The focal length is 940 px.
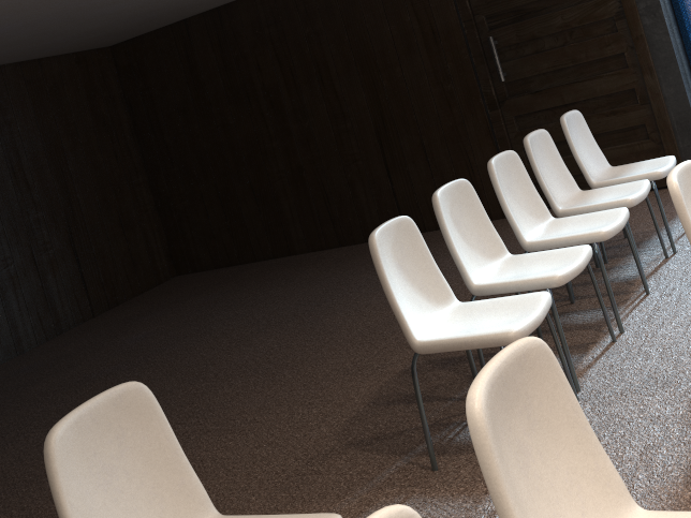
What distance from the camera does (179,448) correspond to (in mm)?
2718

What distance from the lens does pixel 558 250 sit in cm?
434

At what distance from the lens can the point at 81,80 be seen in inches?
360

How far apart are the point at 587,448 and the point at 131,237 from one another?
26.0 feet

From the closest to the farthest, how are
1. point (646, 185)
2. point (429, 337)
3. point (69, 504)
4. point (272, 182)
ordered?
point (69, 504)
point (429, 337)
point (646, 185)
point (272, 182)

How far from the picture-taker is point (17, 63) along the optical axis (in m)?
8.57

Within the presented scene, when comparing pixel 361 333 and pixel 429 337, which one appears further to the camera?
pixel 361 333

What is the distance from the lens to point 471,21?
7401 mm

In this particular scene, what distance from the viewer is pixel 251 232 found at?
926cm

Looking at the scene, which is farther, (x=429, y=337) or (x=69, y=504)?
(x=429, y=337)

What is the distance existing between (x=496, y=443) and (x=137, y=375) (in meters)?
4.96

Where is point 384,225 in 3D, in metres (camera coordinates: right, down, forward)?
(0.16, -0.13, 3.80)

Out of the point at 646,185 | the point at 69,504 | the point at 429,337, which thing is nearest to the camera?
the point at 69,504

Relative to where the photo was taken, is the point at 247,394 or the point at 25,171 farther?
the point at 25,171

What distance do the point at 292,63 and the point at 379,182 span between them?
134 centimetres

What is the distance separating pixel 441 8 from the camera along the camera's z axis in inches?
295

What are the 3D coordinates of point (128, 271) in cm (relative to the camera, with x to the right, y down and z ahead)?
(-211, 11, 943)

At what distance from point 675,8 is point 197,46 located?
14.7ft

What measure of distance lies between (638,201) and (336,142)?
12.8 ft

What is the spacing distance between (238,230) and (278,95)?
4.81ft

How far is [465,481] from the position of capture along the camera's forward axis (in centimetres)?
359

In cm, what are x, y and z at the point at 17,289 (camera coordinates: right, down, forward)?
(-281, 24, 841)

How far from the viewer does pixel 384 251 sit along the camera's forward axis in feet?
12.3
